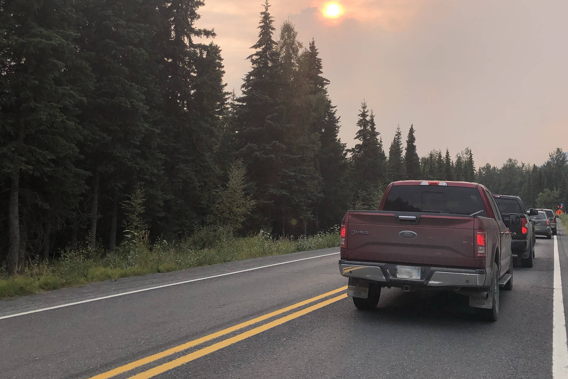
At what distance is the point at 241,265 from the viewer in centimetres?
1275

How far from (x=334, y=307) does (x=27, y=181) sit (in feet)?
53.6

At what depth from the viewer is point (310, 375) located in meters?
3.89

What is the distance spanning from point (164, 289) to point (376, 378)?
570cm

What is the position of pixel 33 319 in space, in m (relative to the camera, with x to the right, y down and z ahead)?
(-3.64, 1.88, 6.12)

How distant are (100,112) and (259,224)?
53.1ft

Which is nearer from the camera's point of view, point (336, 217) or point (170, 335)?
point (170, 335)

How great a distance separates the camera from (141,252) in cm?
1331

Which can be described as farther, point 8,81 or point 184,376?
point 8,81

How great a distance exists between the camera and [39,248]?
22.5 metres

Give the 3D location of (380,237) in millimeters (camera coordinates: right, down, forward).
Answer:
(1358, 676, 5902)

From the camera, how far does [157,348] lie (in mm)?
4637

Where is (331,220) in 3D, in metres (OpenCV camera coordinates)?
(6.34, 4.12, 55.84)

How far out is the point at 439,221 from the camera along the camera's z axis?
5516 millimetres

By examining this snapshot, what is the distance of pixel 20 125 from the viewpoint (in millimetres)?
15844

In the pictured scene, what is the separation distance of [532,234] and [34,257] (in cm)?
2302

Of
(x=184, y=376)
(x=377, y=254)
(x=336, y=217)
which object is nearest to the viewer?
(x=184, y=376)

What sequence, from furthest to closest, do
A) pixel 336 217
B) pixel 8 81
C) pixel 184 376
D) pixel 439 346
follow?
pixel 336 217 > pixel 8 81 > pixel 439 346 > pixel 184 376

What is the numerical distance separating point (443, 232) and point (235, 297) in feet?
12.8

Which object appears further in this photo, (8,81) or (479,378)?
(8,81)

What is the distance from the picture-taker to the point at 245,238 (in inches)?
785

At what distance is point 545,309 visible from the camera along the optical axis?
6.93 metres

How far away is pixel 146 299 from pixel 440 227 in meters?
5.16
